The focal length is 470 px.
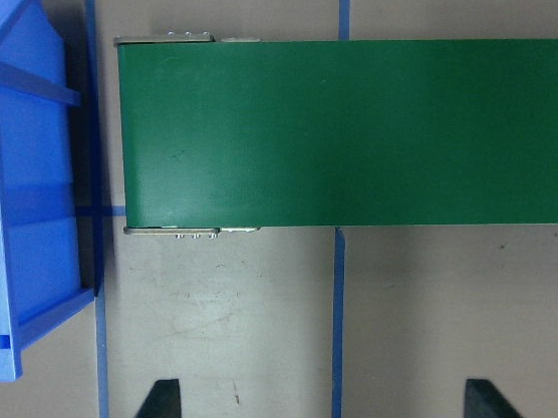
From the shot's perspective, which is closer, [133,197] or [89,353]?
[133,197]

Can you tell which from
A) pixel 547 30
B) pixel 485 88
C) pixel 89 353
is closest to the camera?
pixel 485 88

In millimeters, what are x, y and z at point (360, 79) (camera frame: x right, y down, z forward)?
(66, -105, 379)

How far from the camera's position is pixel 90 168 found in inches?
18.16

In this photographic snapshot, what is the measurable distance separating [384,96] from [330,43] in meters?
0.06

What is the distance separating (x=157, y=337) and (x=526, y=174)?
0.38 meters

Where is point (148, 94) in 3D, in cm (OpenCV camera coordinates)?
(-10.7, -9.3, 38.5)

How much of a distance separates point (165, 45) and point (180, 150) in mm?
85

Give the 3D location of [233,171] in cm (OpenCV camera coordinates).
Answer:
(-3.8, -3.1, 38.8)

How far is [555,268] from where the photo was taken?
1.488 feet

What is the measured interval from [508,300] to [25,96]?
18.57 inches

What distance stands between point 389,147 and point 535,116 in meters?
0.12

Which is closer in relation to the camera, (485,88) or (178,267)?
(485,88)

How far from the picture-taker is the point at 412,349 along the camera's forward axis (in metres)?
0.47

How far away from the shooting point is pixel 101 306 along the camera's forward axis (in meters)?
0.47

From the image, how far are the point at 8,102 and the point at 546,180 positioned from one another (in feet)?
1.39

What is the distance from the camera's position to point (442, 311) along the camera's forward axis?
0.46 metres

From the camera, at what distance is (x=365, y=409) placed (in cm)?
47.1

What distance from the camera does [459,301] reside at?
45.9 cm

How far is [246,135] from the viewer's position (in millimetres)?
385

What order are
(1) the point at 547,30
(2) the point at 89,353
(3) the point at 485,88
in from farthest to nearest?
1. (2) the point at 89,353
2. (1) the point at 547,30
3. (3) the point at 485,88

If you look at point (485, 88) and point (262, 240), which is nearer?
point (485, 88)

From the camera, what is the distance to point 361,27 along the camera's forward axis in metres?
0.44
